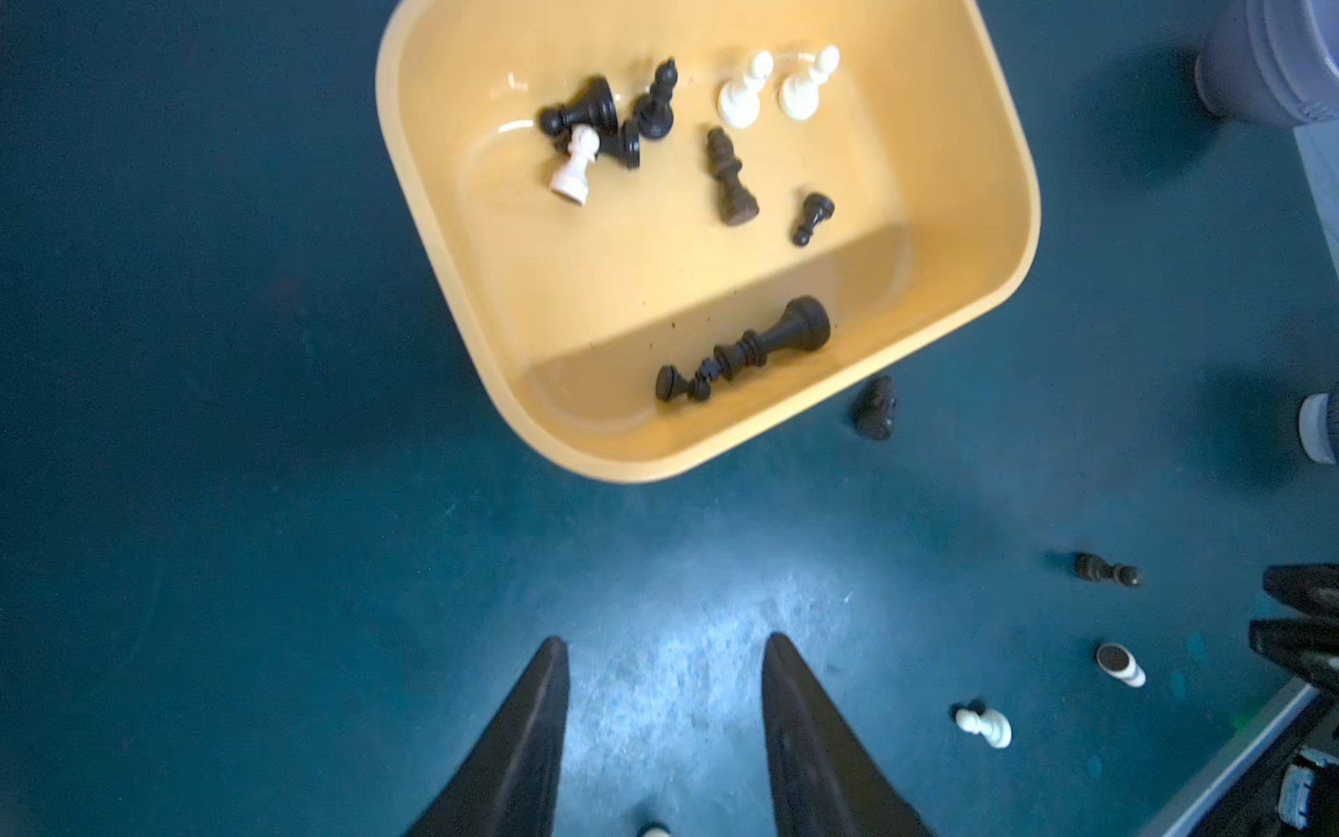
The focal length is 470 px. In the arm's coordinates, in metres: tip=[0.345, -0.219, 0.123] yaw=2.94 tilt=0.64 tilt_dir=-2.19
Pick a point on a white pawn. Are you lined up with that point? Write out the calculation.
White pawn: at (802, 85)
Spot straight below the gripper: (589, 562)
Gap right in the picture ≈ 0.100 m
Gap up in the picture ≈ 0.214 m
Picture right, in the arm's axes = (cos(yaw), sin(yaw)) = (cos(2.94), sin(2.94)) = (-0.980, 0.200)
Picture up, in the arm's axes = (-sin(yaw), cos(yaw)) = (-0.200, -0.980)
Move = gap right × picture right + gap up × picture up = 0.100 × (-0.980, 0.200) + 0.214 × (-0.200, -0.980) = (-0.141, -0.190) m
Goal = tip + move = (0.345, -0.219) + (-0.141, -0.190) = (0.204, -0.409) m
Length of the move = √((-0.141)² + (-0.190)²) = 0.237 m
Lined up (within 0.02 m)? 0.237 ≥ 0.02, so no
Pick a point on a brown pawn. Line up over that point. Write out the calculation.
Brown pawn: at (736, 204)
Spot straight below the gripper: (589, 562)
Gap right in the picture ≈ 0.063 m
Gap up in the picture ≈ 0.151 m
Picture right, in the arm's axes = (cos(yaw), sin(yaw)) = (cos(2.94), sin(2.94)) = (-0.980, 0.200)
Picture up, in the arm's axes = (-sin(yaw), cos(yaw)) = (-0.200, -0.980)
Move = gap right × picture right + gap up × picture up = 0.063 × (-0.980, 0.200) + 0.151 × (-0.200, -0.980) = (-0.092, -0.135) m
Goal = tip + move = (0.345, -0.219) + (-0.092, -0.135) = (0.253, -0.354) m
Length of the move = √((-0.092)² + (-0.135)²) = 0.163 m
Lined up to begin with (within 0.02 m)? 0.163 ≥ 0.02, so no
